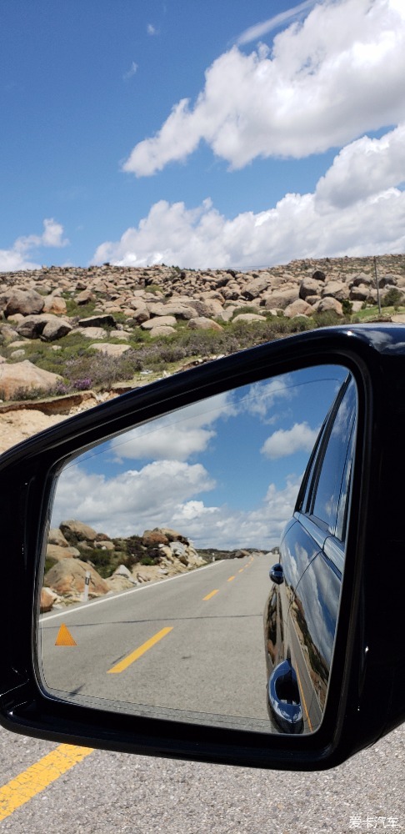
Q: distance from camera to the mirror glass @ (204, 560)?
A: 40.9 cm.
Q: Which is nearer in depth, the spot at (372, 689) or the spot at (154, 555)?
A: The spot at (372, 689).
Q: From the camera, how far is the spot at (383, 663)?
A: 35.4 cm.
Q: What depth does the camera see the spot at (337, 336) at?
A: 39.0 cm.
Q: In the actual world, the mirror glass @ (204, 560) is how far from the spot at (337, 336)?
A: 9.6 cm.
Q: Find the distance between the spot at (383, 663) and the spot at (154, 555).
A: 10.1 cm.
